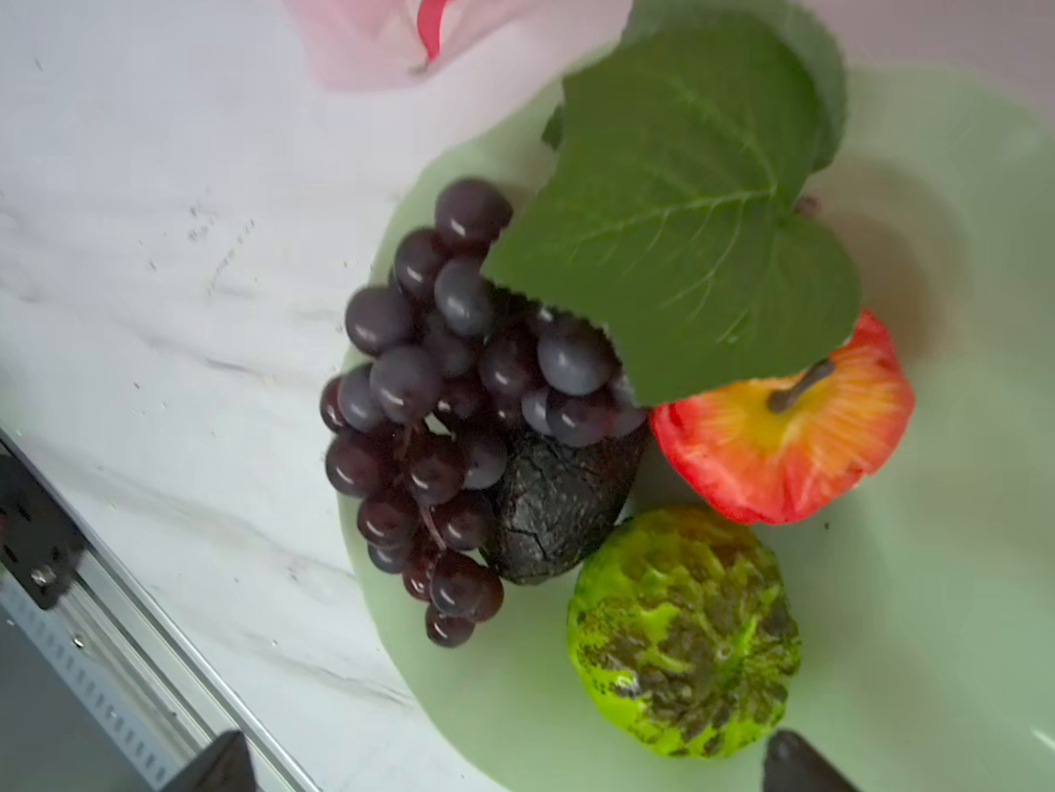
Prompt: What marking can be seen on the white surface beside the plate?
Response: It has grey, marble-like veins.

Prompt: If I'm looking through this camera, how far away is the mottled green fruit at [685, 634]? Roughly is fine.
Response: Approximately 7 inches

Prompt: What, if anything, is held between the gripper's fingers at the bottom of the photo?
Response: The gripper is not holding anything.

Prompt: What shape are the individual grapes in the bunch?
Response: The grapes are round, like small balls.

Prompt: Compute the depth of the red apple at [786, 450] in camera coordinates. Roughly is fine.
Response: Approximately 6 inches

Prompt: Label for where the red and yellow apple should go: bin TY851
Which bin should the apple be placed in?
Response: The apple should go in bin TY851.

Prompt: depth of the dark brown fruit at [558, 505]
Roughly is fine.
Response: Approximately 7 inches

